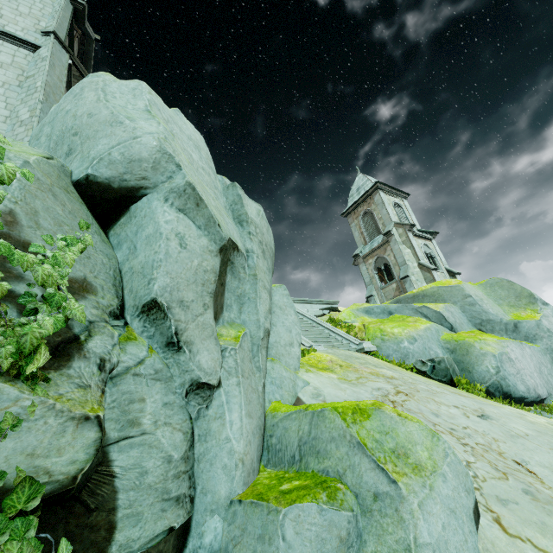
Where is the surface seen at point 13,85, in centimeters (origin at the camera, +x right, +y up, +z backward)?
(-972, 704, -1022)

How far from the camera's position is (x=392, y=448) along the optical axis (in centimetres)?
352

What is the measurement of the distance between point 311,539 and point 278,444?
146 centimetres

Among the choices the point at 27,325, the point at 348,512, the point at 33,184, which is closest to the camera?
the point at 27,325

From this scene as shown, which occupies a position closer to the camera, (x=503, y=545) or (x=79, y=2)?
(x=503, y=545)

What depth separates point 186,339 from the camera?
3471mm

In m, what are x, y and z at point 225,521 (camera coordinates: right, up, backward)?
(-0.60, -2.86, -3.23)

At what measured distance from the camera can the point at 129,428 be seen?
8.95 feet

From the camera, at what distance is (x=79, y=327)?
8.36ft

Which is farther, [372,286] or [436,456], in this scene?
[372,286]

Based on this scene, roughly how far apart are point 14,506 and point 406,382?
7350 millimetres

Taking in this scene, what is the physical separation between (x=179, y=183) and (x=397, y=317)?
1469cm

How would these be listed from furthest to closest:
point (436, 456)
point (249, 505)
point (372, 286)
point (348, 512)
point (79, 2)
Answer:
point (372, 286)
point (79, 2)
point (436, 456)
point (249, 505)
point (348, 512)

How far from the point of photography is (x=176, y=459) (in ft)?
9.69

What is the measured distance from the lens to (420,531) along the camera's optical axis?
2799 millimetres

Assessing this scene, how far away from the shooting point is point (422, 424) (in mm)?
3768

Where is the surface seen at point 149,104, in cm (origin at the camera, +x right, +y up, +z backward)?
(-215, 291, -466)

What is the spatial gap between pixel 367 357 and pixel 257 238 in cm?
689

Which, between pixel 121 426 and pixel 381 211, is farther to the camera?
pixel 381 211

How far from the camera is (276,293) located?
7.25 m

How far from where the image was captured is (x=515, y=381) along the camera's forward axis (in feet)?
36.7

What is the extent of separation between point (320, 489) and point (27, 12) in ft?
66.8

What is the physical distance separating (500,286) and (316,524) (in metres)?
18.5
